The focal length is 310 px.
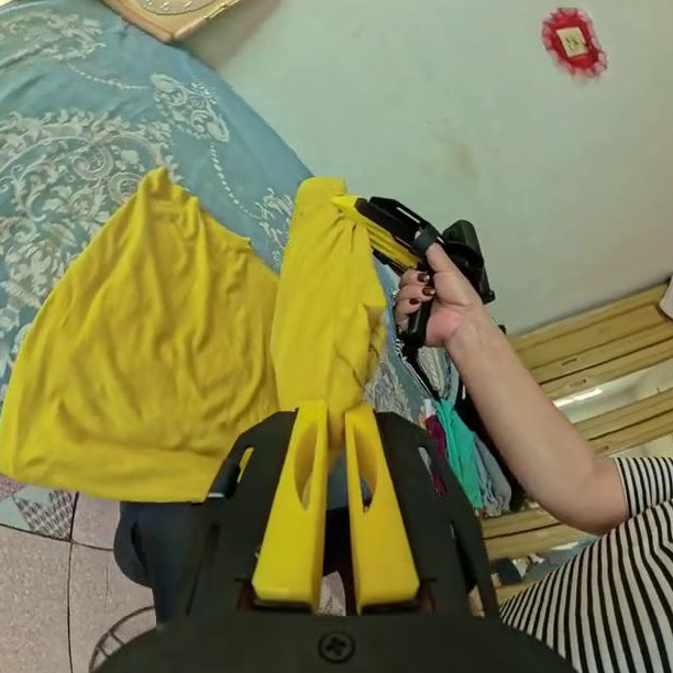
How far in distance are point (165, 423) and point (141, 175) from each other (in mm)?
395

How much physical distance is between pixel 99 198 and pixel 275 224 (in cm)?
40.8

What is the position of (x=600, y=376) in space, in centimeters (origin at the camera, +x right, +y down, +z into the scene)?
(155.5, 13.3, 142.6)

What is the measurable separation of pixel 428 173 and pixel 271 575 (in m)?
1.37

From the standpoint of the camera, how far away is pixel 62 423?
18.5 centimetres

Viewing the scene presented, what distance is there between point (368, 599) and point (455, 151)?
4.506 feet

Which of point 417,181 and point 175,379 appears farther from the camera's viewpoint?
point 417,181

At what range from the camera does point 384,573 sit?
0.06 meters

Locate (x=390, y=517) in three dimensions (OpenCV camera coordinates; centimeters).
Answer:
(1.4, 4.5, 6.9)

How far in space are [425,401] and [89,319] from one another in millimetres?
1062

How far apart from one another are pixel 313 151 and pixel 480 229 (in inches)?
31.33

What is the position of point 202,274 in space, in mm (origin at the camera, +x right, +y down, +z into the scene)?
(-178, -90, 401)

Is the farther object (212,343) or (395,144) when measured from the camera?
(395,144)

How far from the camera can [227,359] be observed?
1.225 feet

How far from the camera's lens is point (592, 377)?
1.46 metres

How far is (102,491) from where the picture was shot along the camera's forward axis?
7.37 inches

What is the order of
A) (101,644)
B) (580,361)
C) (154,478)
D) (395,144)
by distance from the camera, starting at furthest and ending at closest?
(580,361) → (395,144) → (101,644) → (154,478)

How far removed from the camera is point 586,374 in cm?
149.2

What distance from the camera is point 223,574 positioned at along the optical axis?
0.173 feet

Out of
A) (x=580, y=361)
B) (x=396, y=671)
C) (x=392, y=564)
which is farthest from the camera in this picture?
(x=580, y=361)

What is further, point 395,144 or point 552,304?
point 552,304

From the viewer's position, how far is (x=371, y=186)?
1.21 m

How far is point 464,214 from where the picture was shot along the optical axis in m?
1.29
